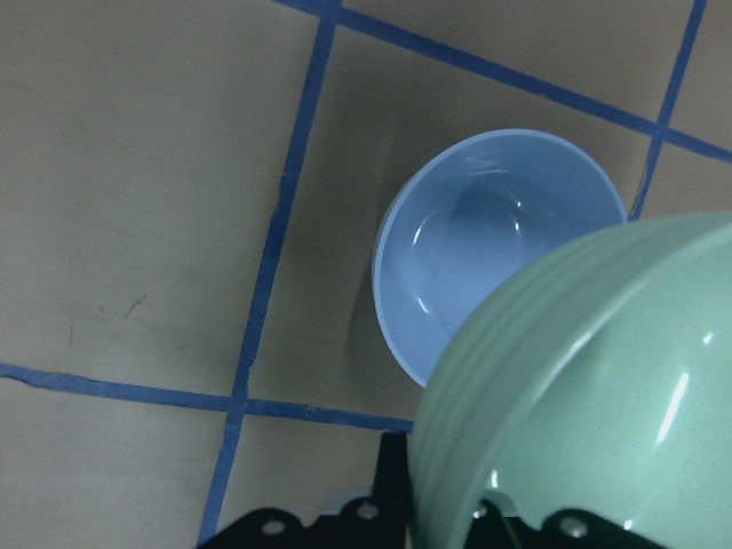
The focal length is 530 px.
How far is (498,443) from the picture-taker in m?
0.10

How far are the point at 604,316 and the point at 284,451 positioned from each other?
0.29 meters

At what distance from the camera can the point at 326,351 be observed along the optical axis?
0.34 meters

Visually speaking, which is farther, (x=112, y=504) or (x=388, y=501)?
(x=112, y=504)

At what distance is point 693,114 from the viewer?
1.227ft

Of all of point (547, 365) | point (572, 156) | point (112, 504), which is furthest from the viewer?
point (112, 504)

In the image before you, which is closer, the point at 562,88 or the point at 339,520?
the point at 339,520

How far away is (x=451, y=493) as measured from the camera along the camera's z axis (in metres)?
0.11

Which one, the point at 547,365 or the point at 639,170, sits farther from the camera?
the point at 639,170

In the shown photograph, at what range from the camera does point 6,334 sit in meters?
0.29

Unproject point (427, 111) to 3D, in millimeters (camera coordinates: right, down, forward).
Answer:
(36, -102, 327)

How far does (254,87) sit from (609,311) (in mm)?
255

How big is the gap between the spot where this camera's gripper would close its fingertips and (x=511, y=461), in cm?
3.6

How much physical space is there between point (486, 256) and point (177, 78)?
8.29 inches

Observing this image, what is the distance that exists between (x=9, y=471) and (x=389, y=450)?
0.908ft

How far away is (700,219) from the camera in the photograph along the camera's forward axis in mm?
118

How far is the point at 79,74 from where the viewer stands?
10.95 inches

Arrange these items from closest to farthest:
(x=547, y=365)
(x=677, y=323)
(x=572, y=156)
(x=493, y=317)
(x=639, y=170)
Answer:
(x=547, y=365)
(x=493, y=317)
(x=677, y=323)
(x=572, y=156)
(x=639, y=170)

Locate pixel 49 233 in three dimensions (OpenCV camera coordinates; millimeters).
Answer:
(-174, -23, 289)

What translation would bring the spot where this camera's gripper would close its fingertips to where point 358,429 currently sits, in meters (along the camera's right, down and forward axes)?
(-0.019, 0.045, 0.196)

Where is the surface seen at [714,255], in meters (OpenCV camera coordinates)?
(0.097, -0.006, 0.148)

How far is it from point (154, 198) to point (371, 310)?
145 millimetres

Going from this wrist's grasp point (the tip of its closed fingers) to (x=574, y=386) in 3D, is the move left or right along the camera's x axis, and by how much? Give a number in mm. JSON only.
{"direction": "right", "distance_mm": 54}

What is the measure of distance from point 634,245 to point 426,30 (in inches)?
9.74

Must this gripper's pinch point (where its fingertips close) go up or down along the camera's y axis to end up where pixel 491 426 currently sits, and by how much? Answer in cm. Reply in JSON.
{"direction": "up", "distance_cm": 2.8}

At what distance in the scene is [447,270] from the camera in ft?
1.11

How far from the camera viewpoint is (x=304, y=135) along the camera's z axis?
0.31 m
